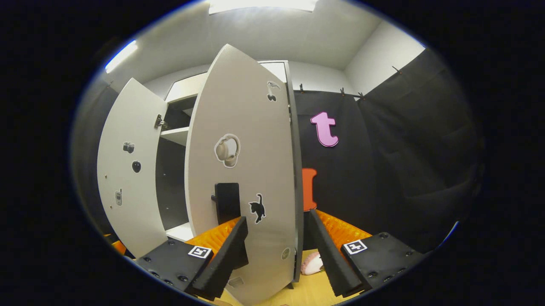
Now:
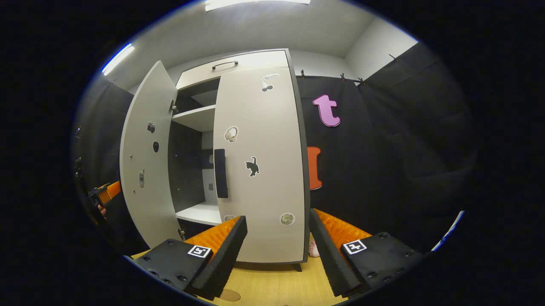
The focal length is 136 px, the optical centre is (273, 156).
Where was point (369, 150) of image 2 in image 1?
[367, 169]
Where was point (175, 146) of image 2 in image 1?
[163, 164]
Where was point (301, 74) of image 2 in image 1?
[300, 88]
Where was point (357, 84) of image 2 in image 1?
[356, 99]
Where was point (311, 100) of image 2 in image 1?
[308, 117]
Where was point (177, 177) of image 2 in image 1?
[165, 197]
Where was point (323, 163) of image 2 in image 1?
[319, 185]
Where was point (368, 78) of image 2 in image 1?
[369, 93]
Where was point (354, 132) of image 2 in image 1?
[352, 151]
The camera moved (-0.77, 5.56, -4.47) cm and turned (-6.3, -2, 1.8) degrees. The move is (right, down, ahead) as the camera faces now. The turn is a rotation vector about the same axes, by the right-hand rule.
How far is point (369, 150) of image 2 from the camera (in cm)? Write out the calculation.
Match in image 1: (367, 169)
Lens distortion: too large to triangulate
Depth by eye ~ 85.8 cm
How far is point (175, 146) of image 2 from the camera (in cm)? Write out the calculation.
Match in image 1: (163, 164)
Lens distortion: too large to triangulate
Depth by eye ~ 50.0 cm
